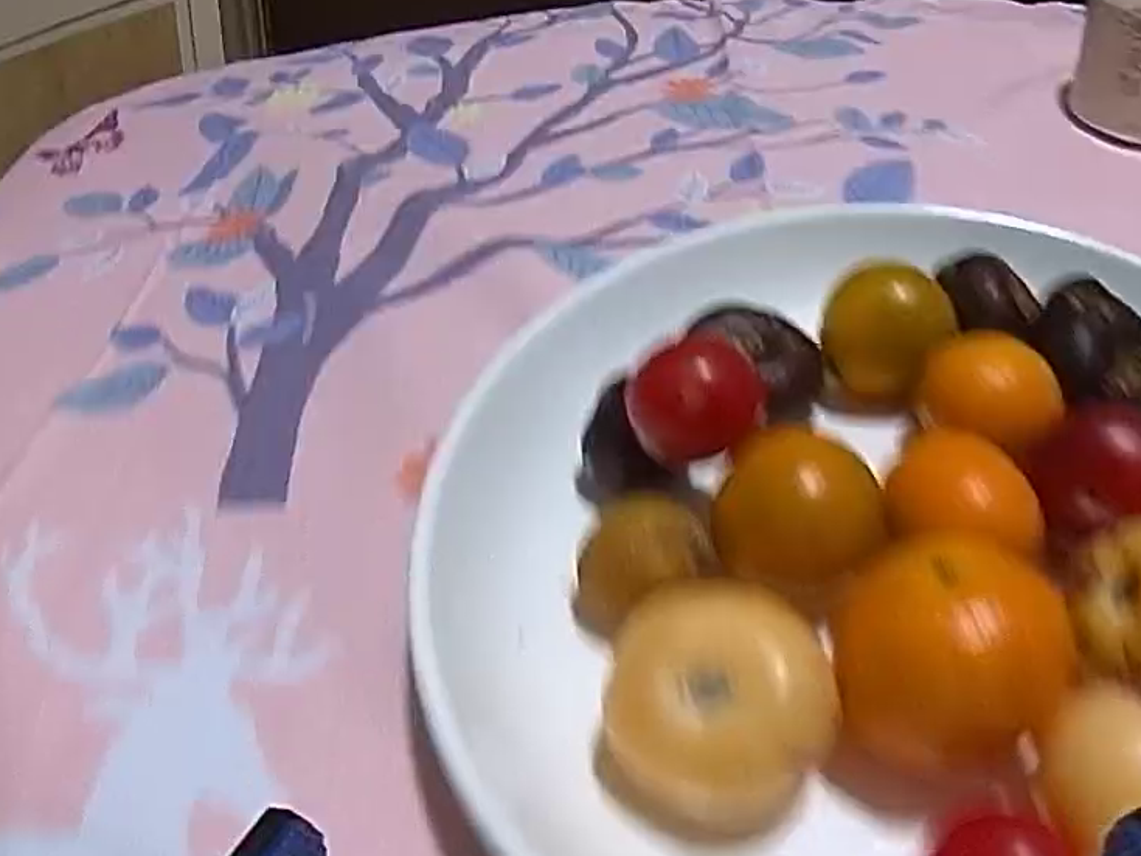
How far is the small red tomato @ (694,398) from me, looking through this camera in cm?
20.8 centimeters
Let's figure out how wide the small red tomato @ (694,398) is. [cm]
3.1 centimeters
